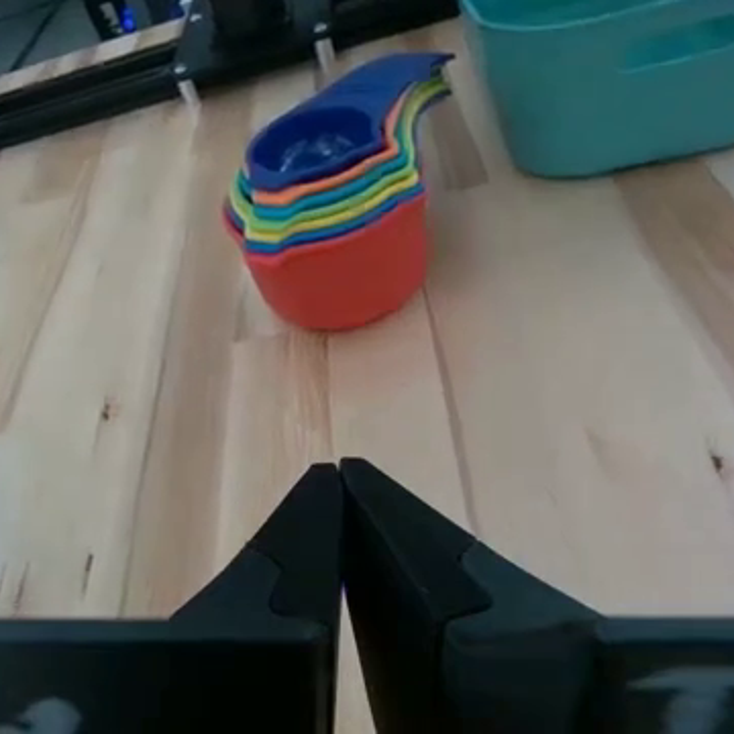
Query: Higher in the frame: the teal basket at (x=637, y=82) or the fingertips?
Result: The teal basket at (x=637, y=82)
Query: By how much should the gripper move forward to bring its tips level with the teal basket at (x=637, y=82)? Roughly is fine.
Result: ~8 in
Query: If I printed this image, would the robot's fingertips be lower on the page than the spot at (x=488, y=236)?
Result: Yes
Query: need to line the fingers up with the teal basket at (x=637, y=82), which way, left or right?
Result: Right
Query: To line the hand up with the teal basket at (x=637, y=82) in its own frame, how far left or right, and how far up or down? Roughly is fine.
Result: 5 in to the right, 3 in up
